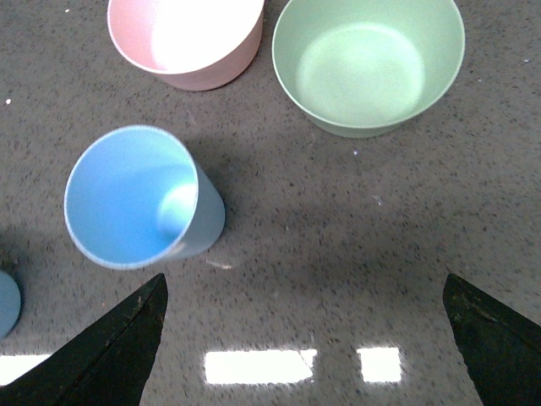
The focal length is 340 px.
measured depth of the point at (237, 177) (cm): 25
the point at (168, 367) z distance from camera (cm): 23
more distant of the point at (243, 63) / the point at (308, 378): point at (243, 63)
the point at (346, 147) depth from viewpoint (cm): 24
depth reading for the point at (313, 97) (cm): 24
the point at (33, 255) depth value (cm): 26
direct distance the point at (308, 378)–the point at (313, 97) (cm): 19
